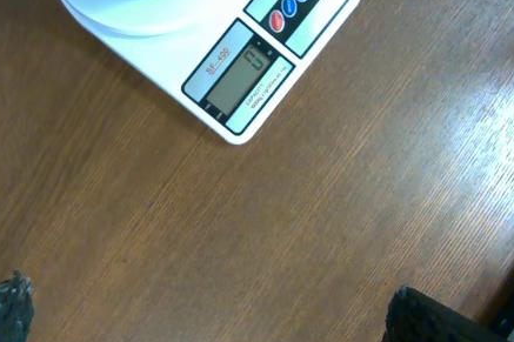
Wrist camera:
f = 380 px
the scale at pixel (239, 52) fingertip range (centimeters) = 21.9
